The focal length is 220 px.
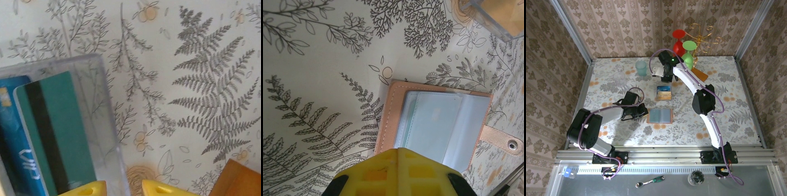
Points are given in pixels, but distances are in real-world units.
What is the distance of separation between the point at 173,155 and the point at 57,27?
15.3 cm

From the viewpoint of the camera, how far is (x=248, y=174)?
0.22m

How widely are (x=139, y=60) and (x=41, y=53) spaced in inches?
3.05

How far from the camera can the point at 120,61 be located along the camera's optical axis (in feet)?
0.59

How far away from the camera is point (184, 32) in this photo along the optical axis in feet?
0.63

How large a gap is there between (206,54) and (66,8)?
4.97 inches

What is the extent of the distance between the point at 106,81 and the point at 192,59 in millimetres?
81

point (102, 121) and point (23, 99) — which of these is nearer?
point (23, 99)

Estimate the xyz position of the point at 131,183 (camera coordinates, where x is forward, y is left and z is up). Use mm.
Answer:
(202, -1, -80)

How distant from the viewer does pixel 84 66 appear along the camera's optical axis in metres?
0.17

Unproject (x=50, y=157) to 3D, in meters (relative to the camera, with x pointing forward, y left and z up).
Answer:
(0.123, 0.046, -0.035)

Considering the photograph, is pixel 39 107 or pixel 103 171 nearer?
pixel 39 107

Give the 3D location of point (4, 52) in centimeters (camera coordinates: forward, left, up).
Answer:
(15.2, 9.0, 3.3)

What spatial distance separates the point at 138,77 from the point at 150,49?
0.083 ft

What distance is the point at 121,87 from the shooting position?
183 millimetres

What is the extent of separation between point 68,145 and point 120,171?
81 millimetres

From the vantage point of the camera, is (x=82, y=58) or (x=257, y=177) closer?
(x=82, y=58)

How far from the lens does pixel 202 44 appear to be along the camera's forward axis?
20.0cm

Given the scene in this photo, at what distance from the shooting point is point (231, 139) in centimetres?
23.0

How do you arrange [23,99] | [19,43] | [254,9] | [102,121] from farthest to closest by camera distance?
1. [254,9]
2. [102,121]
3. [19,43]
4. [23,99]

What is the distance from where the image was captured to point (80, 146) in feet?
0.45

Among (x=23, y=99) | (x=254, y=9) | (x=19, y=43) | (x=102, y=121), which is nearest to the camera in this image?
(x=23, y=99)

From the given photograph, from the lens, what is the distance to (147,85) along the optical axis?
19.1cm
